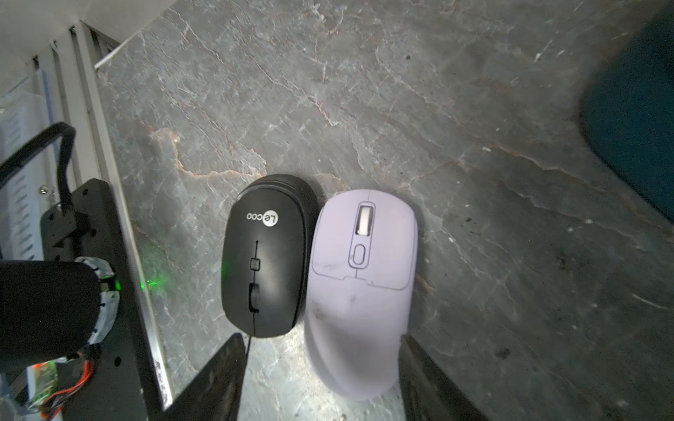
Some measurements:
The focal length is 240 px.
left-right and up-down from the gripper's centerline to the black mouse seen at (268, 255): 3.4 centimeters to the left and 0.4 centimeters up
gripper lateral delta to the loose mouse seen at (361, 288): 1.8 centimeters to the right
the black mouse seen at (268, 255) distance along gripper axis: 5.0 centimeters
